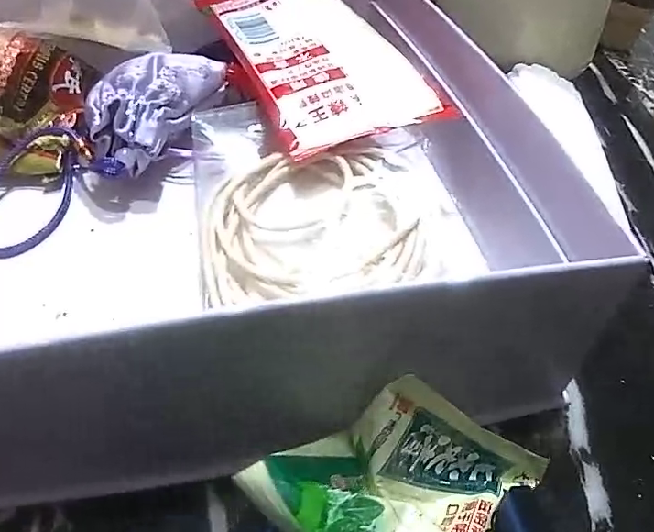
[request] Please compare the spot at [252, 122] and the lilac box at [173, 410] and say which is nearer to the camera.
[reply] the lilac box at [173, 410]
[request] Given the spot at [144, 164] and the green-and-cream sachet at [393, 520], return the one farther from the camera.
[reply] the spot at [144, 164]
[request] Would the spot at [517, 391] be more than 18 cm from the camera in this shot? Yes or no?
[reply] no
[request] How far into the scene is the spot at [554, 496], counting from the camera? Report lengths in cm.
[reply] 12.9 cm
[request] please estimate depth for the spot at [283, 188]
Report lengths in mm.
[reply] 174 mm
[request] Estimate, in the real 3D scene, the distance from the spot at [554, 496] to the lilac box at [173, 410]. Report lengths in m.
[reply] 0.098 m
